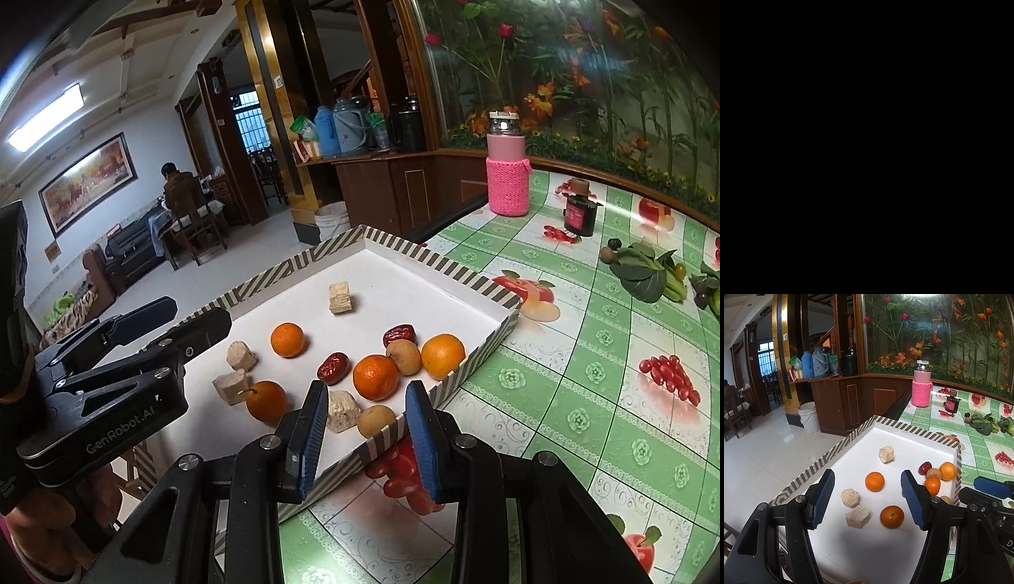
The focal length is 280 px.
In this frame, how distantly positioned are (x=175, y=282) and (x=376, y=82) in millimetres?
2778

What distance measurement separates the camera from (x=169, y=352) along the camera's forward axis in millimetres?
101

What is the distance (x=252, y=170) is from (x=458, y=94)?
298.9cm

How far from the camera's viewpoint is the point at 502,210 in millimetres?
417

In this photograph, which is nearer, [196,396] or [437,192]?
[196,396]

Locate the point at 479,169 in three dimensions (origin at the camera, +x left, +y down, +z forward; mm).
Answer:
(-561, -721, 1107)

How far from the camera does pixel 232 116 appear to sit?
2524 millimetres

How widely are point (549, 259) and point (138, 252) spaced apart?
465.3cm

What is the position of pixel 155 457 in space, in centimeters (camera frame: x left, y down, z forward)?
(17.4, 11.6, 16.4)

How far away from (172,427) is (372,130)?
1663mm

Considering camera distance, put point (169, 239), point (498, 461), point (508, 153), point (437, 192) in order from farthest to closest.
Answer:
point (169, 239) > point (437, 192) > point (508, 153) > point (498, 461)

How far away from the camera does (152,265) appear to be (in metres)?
3.273

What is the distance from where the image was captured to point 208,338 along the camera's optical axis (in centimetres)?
13.0

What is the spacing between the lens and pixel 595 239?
1.064ft

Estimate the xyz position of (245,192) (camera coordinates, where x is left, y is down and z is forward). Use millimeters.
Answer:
(1540, -1675, 3133)

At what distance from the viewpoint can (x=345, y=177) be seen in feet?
4.986

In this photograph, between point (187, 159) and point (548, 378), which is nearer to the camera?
point (548, 378)

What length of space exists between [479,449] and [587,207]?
451mm

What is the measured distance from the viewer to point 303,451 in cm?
7.5

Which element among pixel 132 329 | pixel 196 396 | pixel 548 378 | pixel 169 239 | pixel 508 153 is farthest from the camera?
pixel 169 239

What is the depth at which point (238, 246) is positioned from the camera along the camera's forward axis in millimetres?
2861

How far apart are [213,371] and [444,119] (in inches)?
59.42

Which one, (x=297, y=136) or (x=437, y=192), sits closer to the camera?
(x=437, y=192)
